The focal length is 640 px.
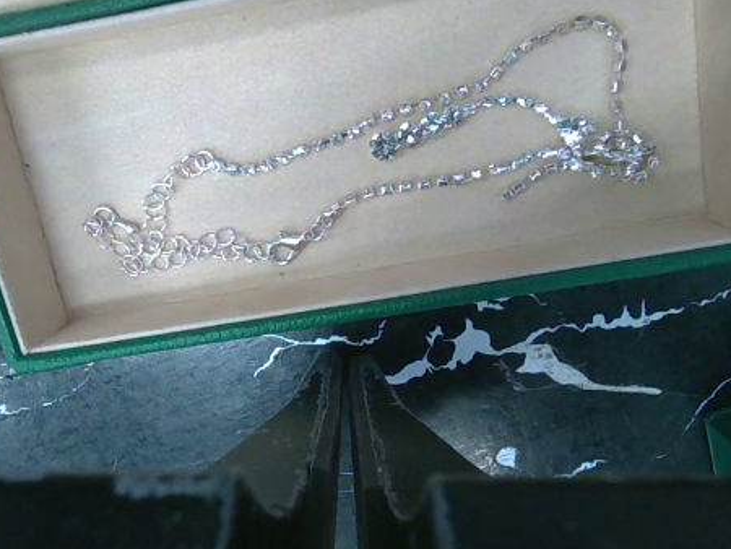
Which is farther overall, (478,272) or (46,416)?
(46,416)

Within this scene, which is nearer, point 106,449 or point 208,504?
point 208,504

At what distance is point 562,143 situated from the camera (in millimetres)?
136

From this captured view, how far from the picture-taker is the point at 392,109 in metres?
0.135

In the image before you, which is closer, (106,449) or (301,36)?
(301,36)

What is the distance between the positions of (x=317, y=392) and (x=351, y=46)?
2.79 inches

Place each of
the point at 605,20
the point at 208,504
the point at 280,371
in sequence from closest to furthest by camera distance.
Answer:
the point at 208,504 < the point at 605,20 < the point at 280,371

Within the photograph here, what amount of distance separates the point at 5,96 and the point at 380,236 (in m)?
0.087

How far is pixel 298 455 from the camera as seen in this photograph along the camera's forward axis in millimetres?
87

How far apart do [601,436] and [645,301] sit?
35 mm

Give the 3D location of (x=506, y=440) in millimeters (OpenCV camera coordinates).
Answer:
(34, 41, 155)

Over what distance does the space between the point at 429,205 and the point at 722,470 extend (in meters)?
0.092

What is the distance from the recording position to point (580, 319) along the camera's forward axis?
147 mm

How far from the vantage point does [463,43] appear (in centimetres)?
13.2

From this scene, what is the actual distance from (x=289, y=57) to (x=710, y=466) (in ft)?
0.451

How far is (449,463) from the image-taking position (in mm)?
85

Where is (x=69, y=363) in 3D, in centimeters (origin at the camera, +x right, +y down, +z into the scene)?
(-6.2, 1.8, 13.1)

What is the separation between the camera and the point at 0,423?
15.8 cm

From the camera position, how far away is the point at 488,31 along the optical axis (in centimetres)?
13.1

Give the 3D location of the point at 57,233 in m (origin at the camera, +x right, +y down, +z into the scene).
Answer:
(-0.070, -0.009, 0.143)

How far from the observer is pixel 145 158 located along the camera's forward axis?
0.139 metres

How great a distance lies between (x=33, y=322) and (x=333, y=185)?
2.79 inches

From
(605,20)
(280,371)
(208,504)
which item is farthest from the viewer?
(280,371)
